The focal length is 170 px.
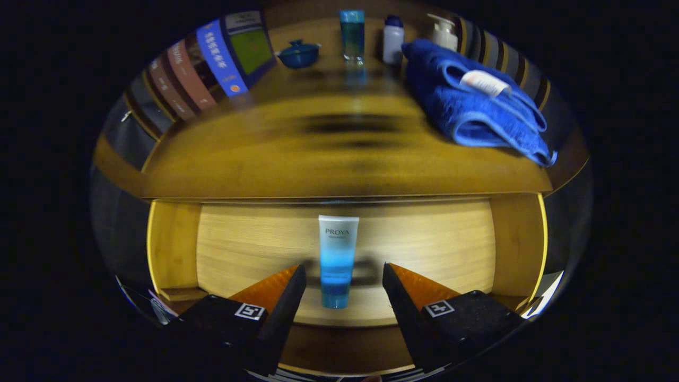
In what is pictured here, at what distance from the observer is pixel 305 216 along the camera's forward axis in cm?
16.3

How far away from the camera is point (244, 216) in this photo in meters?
0.167

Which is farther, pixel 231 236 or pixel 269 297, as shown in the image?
pixel 231 236

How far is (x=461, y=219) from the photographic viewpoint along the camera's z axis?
0.496 feet

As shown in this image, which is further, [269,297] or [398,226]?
[398,226]

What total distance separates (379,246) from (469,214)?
108 mm

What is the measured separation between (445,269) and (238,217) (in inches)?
8.89

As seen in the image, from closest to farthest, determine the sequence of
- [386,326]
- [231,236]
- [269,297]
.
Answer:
[269,297] → [386,326] → [231,236]

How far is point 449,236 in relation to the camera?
147 mm

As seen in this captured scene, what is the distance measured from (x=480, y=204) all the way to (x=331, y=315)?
0.208m

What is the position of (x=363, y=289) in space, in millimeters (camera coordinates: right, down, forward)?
(18, 97, 138)

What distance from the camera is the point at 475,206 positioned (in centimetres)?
15.4

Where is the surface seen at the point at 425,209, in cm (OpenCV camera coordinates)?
(8.0, 1.3, 15.7)

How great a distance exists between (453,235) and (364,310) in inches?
4.78

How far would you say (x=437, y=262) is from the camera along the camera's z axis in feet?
0.457

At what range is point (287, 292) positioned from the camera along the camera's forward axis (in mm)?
89

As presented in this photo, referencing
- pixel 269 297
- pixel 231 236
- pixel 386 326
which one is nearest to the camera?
pixel 269 297

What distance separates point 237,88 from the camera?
0.166 m

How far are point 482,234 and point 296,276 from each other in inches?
7.56

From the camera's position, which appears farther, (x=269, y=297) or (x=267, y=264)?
(x=267, y=264)

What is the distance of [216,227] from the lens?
166 mm

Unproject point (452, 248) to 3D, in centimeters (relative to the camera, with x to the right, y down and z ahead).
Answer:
(10.8, 5.8, 14.3)

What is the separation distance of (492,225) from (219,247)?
0.320 m
